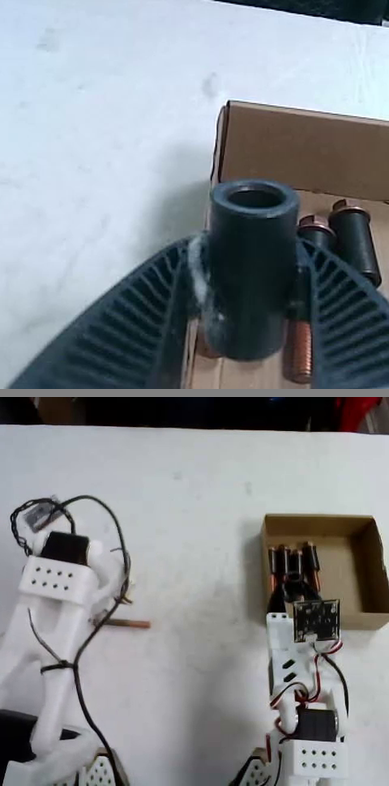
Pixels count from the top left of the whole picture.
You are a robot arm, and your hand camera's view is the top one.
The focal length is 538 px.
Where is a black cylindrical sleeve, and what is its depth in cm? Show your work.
Pixel: (254, 235)
Endpoints: (244, 359), (256, 179)
Apparent size = √((256 − 244)² + (359 − 179)²) = 180 px
Physical size ≈ 4.1 cm
Distance from the camera = focal length × physical size ÷ apparent size = 538 × 4.1 ÷ 180 = 12.3 cm
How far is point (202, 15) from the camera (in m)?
0.43
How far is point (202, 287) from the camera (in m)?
0.12
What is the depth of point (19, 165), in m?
0.28
